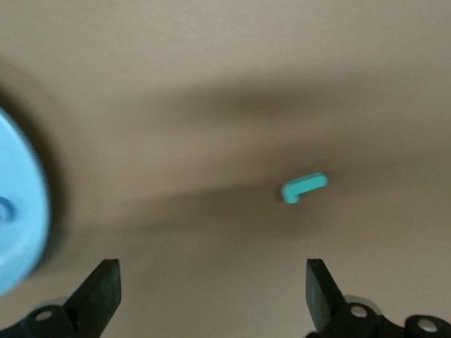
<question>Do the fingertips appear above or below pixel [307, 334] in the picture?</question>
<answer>above</answer>
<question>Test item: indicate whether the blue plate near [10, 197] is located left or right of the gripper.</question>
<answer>left</answer>
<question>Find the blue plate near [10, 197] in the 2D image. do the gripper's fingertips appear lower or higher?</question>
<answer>lower</answer>
